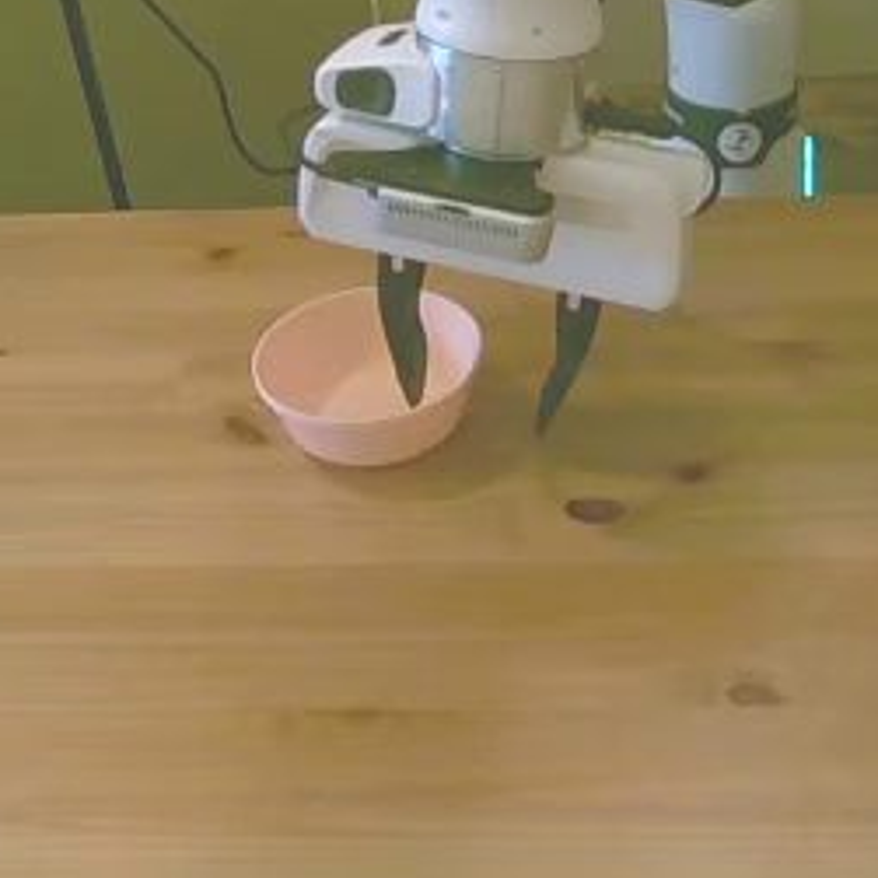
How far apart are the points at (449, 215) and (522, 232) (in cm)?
3.8
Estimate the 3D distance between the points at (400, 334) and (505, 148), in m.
0.146
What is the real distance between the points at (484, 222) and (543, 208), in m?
0.031
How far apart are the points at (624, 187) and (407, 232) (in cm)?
11.6
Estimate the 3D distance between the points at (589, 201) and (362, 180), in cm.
11.6
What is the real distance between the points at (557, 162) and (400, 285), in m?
0.119
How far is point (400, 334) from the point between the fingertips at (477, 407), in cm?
6.1
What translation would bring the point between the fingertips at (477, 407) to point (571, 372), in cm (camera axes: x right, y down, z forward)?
5.0, -2.1, -4.2
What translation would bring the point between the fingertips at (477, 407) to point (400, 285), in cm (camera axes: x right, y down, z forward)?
-3.8, -6.6, -3.7
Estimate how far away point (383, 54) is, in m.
0.657
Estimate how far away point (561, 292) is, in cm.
69.3
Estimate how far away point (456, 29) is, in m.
0.610
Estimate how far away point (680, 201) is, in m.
0.648
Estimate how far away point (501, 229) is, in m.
0.678
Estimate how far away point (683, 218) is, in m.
0.655
